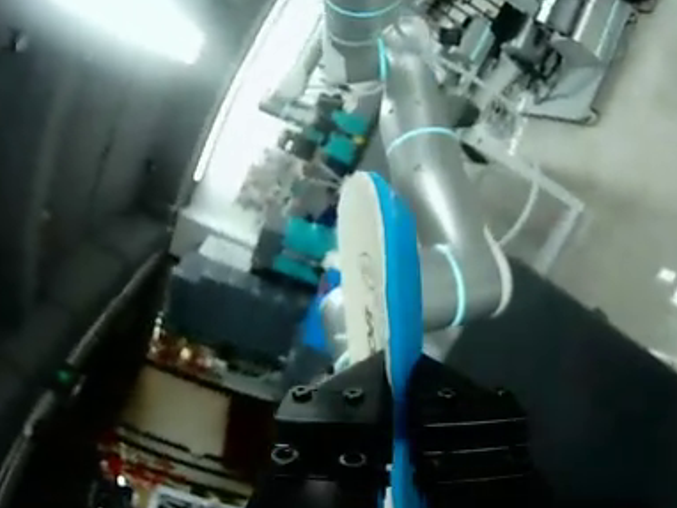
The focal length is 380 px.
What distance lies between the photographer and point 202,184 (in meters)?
4.888

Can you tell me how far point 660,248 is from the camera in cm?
92.1

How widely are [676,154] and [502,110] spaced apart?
146.6 cm

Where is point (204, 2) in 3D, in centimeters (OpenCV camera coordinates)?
(-150.9, -251.8, 306.9)

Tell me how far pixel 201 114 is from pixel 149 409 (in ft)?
11.673

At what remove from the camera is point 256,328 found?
1950 millimetres

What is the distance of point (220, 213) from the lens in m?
5.085

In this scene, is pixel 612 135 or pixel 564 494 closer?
pixel 564 494

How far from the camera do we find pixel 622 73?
1.230 metres

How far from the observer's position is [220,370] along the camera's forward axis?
4071 mm

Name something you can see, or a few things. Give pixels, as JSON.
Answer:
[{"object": "insole", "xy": [381, 301]}]

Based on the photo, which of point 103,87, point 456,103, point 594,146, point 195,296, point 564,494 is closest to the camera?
point 564,494

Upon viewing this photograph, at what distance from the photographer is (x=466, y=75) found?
108.23 inches

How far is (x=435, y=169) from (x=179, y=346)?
4407mm

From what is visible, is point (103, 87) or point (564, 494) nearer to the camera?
point (564, 494)

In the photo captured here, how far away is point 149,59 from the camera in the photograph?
10.220ft

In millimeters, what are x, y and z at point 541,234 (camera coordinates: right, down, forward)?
(925, -78, 1540)

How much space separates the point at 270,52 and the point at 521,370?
15.159 ft
